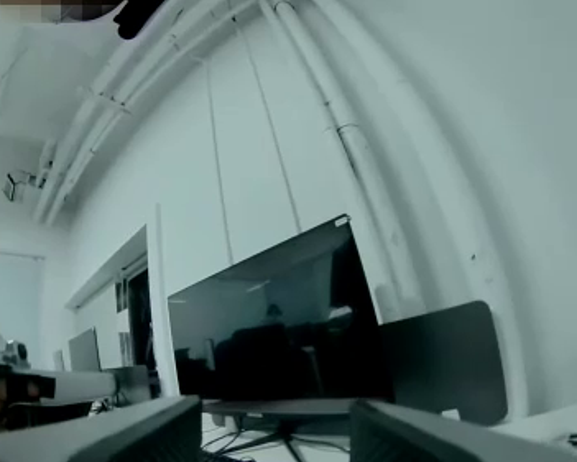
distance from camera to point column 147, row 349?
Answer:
approx. 1570mm
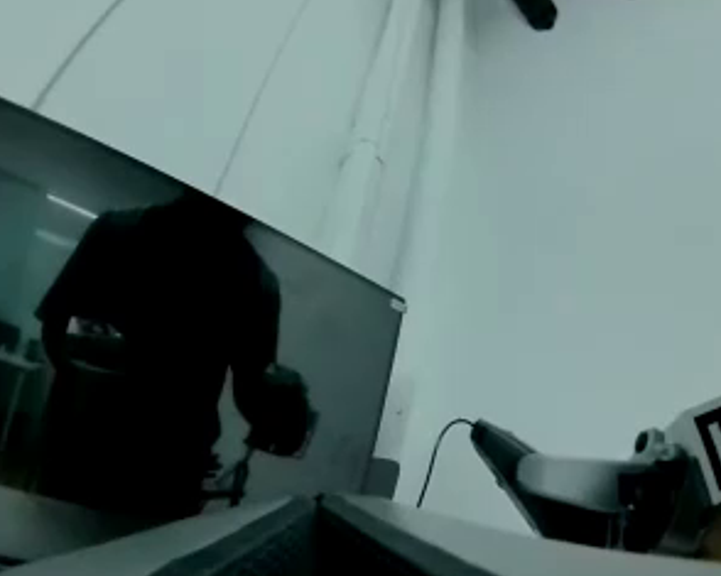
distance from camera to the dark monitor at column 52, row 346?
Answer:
approx. 217mm
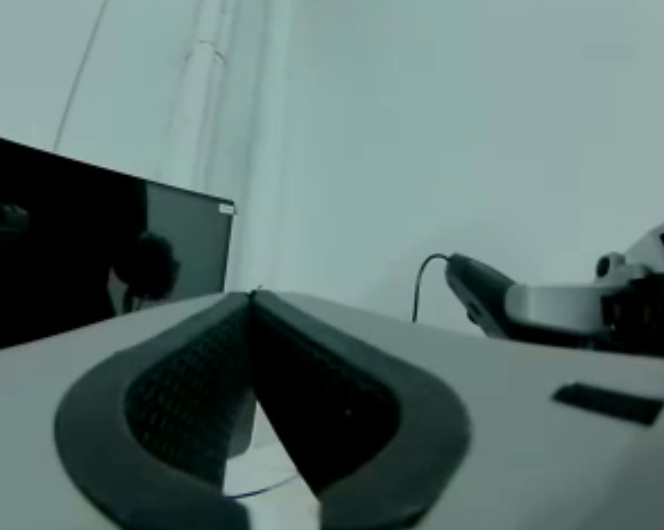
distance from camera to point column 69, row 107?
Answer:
approx. 426mm
